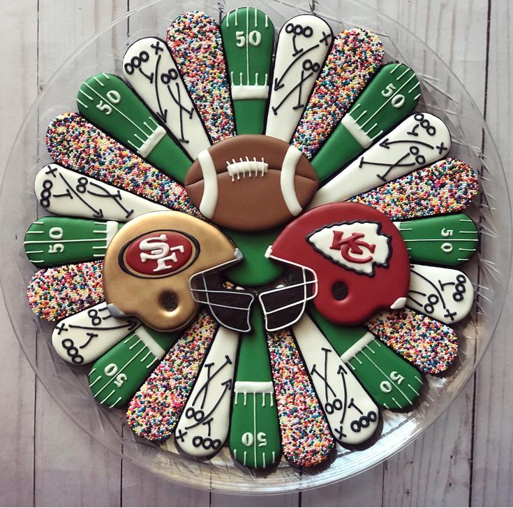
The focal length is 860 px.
> Report the depth value at the elongated green cookie at pixel (255, 402).
Roughly 0.661 metres.
> Based on this photo, what's the distance between the rainbow sprinkle cookie at pixel (110, 162) and point (54, 153)?
I'd say 0.044 metres.
> How much distance separates the camera from the red football helmet cookie at pixel (345, 261)?
It's 0.646 metres away.
> Not the pixel distance, the real one: how far is the elongated green cookie at pixel (255, 402) from the football-shaped cookie at pixel (250, 182)?
Looks like 0.169 metres.
